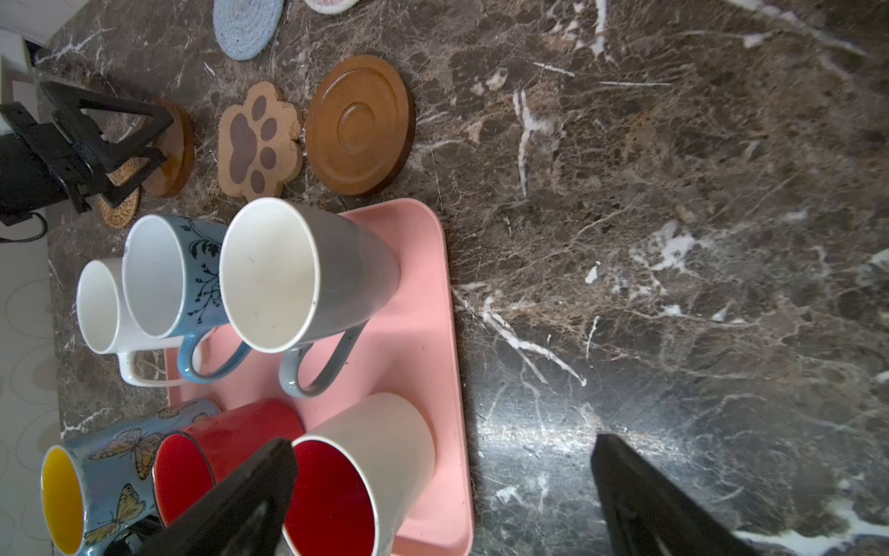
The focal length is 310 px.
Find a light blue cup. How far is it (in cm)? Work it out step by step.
Pixel: (180, 315)
Edge pixels: (167, 216), (198, 383)
Size in pixels = √((198 - 167)² + (383 - 216)²) = 170 px
True size ≈ 11.7 cm
Depth = focal length · true size / size in pixels = 310 · 11.7 / 170 = 21.3 cm
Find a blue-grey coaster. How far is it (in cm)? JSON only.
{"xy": [245, 20], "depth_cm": 32.3}
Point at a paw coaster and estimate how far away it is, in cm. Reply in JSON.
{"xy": [260, 126], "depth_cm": 31.6}
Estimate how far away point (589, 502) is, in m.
0.208
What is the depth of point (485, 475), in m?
0.236
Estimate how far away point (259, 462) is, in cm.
8.0
